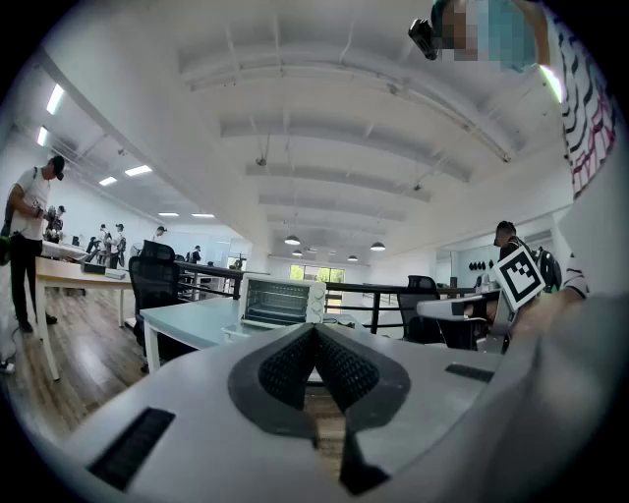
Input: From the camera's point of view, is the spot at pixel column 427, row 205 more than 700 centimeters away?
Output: No
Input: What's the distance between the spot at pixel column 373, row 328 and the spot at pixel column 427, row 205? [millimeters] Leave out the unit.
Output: 4644
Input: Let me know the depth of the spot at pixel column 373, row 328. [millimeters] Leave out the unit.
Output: 1393
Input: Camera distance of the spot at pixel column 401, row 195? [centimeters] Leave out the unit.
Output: 390.7
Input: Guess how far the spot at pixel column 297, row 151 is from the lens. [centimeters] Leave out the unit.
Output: 303.7
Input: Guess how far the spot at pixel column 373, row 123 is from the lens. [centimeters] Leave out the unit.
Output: 205.8
